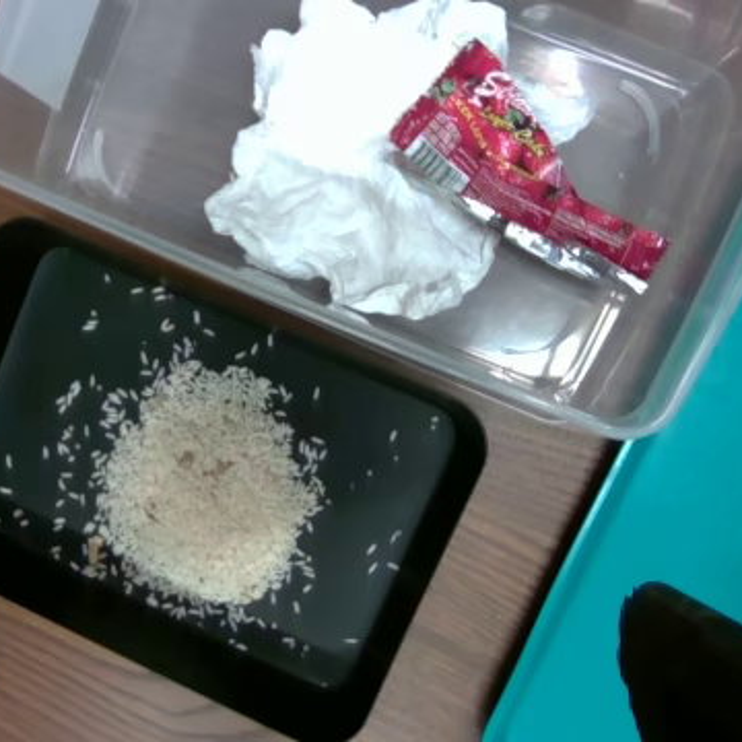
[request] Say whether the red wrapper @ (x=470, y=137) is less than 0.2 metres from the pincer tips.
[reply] no
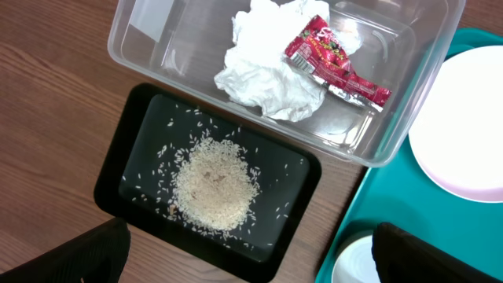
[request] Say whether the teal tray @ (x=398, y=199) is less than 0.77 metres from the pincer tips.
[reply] yes
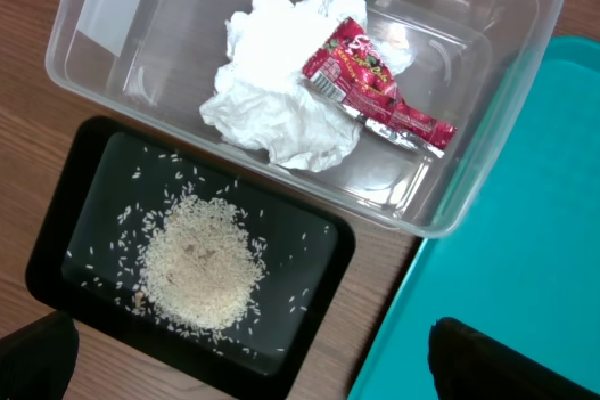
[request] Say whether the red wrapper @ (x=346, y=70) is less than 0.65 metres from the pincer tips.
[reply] yes
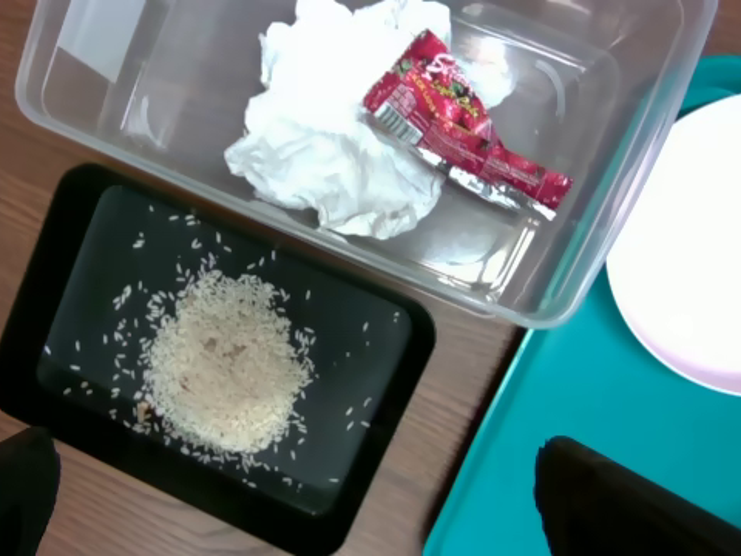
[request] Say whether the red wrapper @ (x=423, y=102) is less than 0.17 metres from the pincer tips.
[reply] no
